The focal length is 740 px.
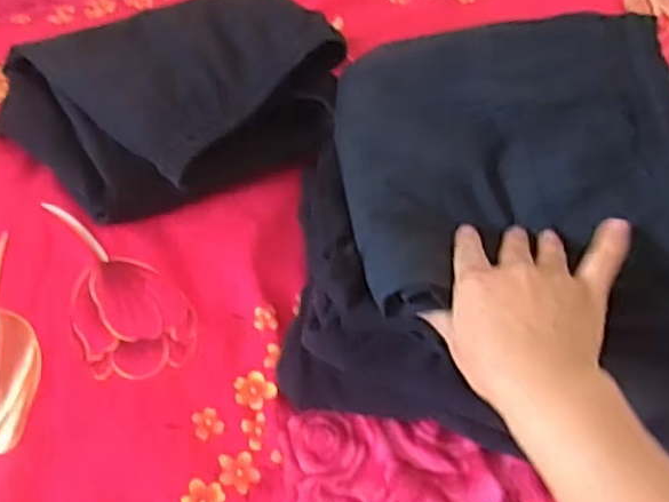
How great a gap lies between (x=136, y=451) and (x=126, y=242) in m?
0.195

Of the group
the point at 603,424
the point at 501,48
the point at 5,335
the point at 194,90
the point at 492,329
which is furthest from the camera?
the point at 194,90

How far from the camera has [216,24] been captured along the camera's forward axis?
0.727m

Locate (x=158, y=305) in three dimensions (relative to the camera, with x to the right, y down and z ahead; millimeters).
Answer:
(-147, 46, 600)

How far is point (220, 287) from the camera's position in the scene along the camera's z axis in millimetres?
625

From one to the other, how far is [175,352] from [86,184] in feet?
0.604

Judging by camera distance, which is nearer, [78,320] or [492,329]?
[492,329]

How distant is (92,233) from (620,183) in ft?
1.362

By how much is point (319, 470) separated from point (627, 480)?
227mm

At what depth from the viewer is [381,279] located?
0.495 meters

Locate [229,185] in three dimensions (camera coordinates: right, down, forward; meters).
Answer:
(-0.099, -0.061, 0.676)

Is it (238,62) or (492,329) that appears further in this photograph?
(238,62)

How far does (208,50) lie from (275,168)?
13.7 centimetres

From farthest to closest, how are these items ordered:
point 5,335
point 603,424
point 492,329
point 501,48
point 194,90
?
point 194,90, point 501,48, point 5,335, point 492,329, point 603,424

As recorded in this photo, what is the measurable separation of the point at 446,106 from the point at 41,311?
0.365m

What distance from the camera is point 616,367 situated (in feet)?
1.714

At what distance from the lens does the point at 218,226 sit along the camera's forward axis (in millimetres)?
663

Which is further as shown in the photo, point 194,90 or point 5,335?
point 194,90

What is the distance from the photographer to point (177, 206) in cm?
66.1

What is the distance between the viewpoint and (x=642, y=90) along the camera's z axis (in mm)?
565

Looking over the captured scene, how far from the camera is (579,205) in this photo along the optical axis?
1.769ft

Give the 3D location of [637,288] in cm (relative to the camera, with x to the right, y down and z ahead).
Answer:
(19.2, 2.3, 52.2)

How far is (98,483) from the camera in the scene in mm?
491
